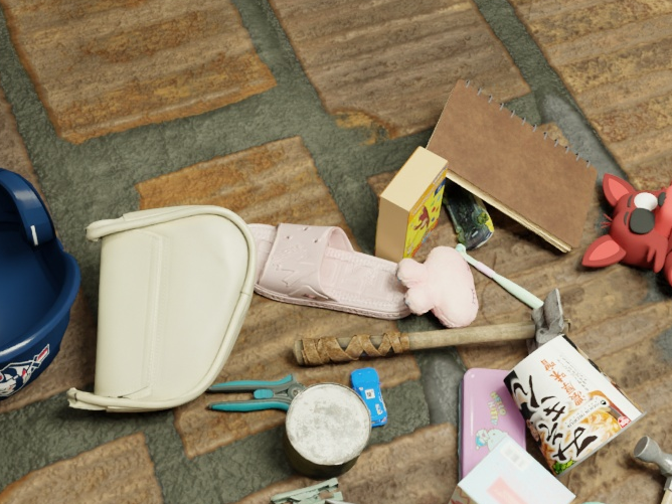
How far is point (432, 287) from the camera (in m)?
1.076
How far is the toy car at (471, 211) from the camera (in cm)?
117.9
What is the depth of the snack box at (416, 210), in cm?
111.9
